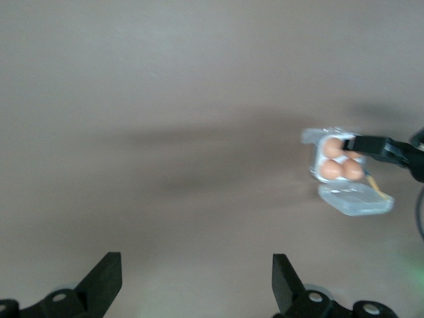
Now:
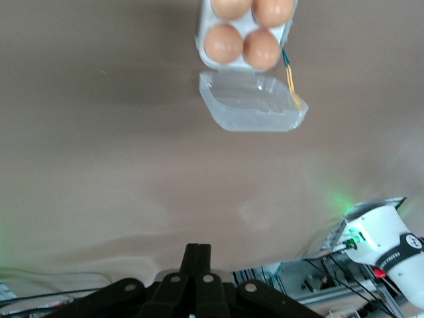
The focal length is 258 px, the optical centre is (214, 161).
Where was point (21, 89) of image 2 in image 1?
[218, 206]
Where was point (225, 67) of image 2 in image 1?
[331, 181]
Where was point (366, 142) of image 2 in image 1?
out of view
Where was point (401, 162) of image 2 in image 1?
out of view
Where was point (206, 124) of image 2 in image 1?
[316, 218]
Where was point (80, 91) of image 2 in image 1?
[247, 204]
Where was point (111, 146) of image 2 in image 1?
[257, 238]
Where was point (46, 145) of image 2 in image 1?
[221, 240]
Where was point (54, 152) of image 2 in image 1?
[224, 245]
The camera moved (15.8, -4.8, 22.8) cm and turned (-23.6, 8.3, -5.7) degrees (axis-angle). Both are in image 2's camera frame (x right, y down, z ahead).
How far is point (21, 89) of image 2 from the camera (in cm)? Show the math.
In image 1: (218, 206)
Lens distortion: small
With the camera's turn undone = (218, 206) rotated by (23.6, -8.3, 5.7) degrees = (181, 96)
Shift in x = 181 - 21 = 160 px
Pixels from centre = 181 - 214 = -33 px
Depth = (focal length · move right - pixels from centre · move ahead) / shift = (258 · 15.8 - (-33) · 22.8) / 160 = (4076.4 - (-752.4)) / 160 = 4828.8 / 160 = 30.2 cm
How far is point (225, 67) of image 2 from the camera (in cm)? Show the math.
In image 1: (331, 181)
Lens distortion: small
With the camera's turn undone = (331, 181) rotated by (23.6, -8.3, 5.7) degrees = (295, 83)
Shift in x = 295 - 225 = 70 px
Pixels from centre = 295 - 214 = 81 px
Depth = (focal length · move right - pixels from centre · move ahead) / shift = (258 · 15.8 - 81 · 22.8) / 70 = (4076.4 - 1846.8) / 70 = 2229.6 / 70 = 31.9 cm
